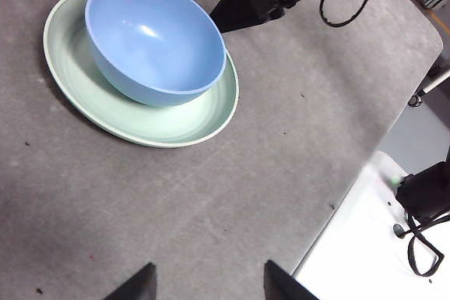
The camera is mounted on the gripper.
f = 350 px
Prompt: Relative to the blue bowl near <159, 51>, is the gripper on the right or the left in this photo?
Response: right

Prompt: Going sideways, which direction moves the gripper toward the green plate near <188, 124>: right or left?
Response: left

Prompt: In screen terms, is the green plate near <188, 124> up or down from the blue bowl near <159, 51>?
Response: down

